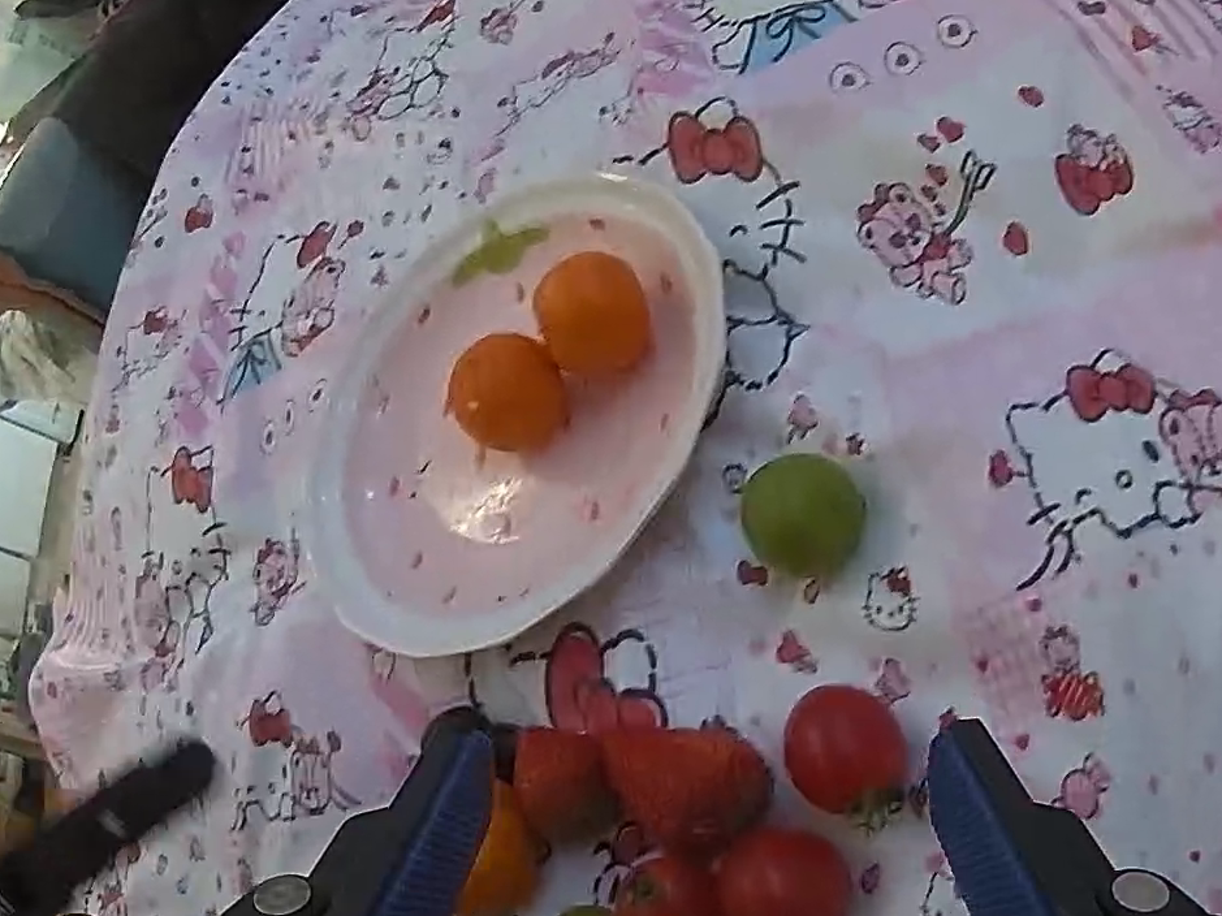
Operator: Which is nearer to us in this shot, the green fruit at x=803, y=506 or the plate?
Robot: green fruit
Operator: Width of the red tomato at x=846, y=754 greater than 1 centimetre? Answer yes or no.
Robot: Yes
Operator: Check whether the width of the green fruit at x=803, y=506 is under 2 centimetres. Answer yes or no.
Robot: No
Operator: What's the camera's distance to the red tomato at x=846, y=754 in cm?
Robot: 17.4
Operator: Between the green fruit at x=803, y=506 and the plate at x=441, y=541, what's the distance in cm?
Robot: 15.8
